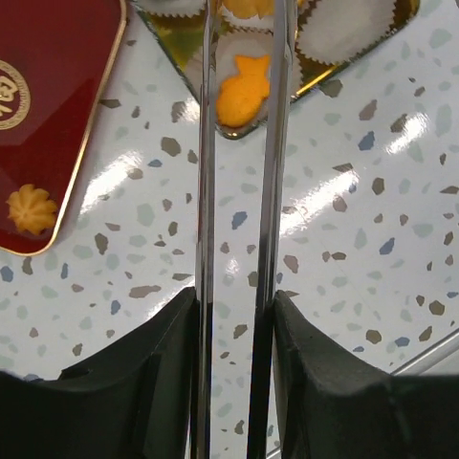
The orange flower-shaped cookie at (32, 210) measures 3.5 cm across.
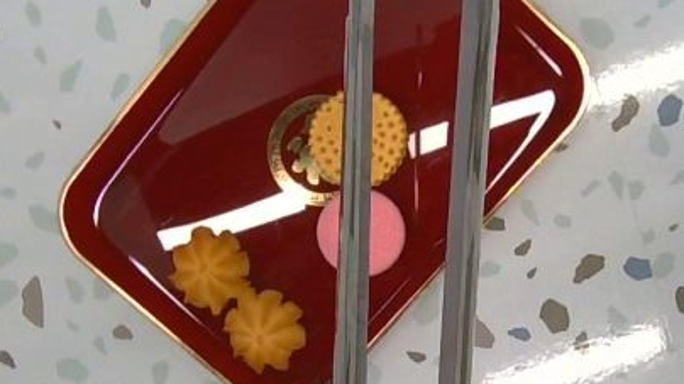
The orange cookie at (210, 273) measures 3.7 cm across.
